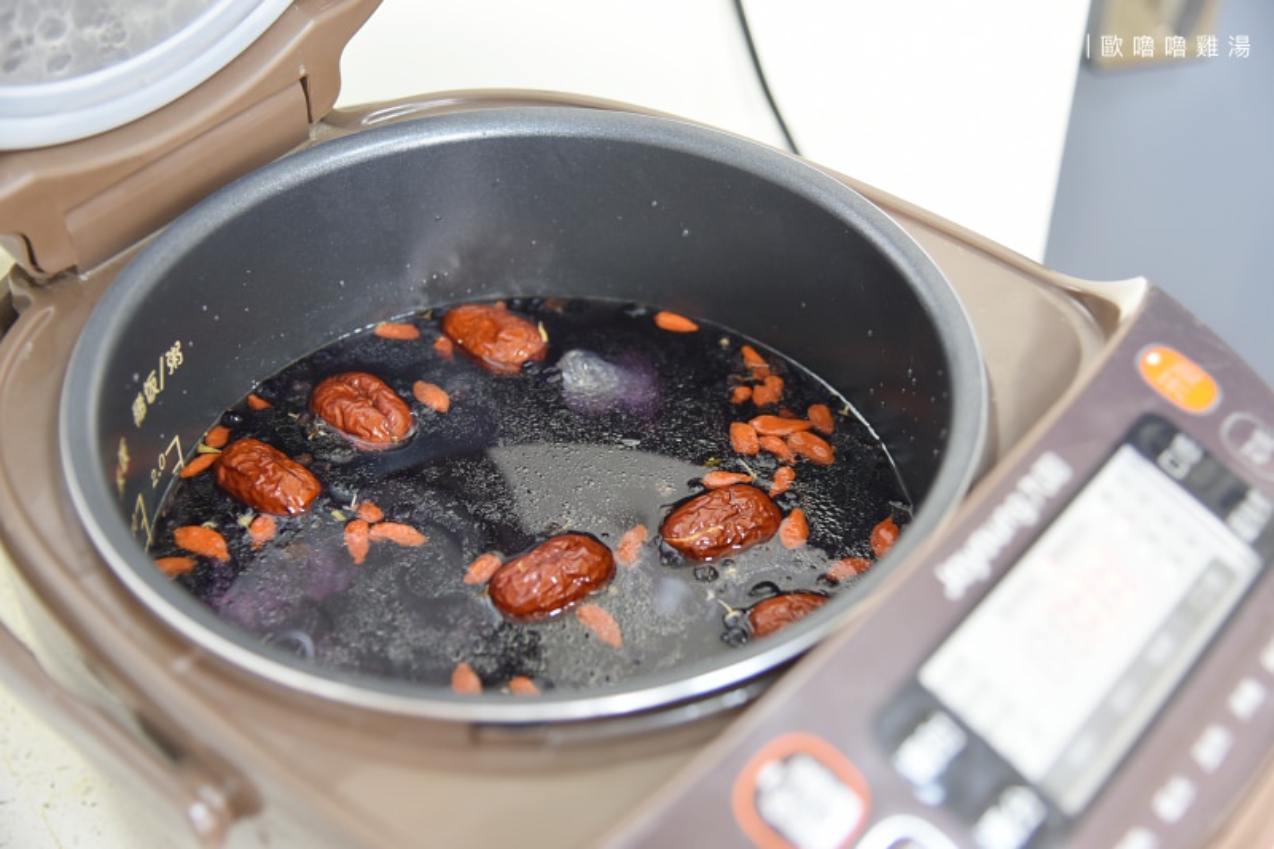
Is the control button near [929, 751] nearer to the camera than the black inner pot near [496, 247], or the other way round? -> The control button
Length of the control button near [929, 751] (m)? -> About 0.016 m
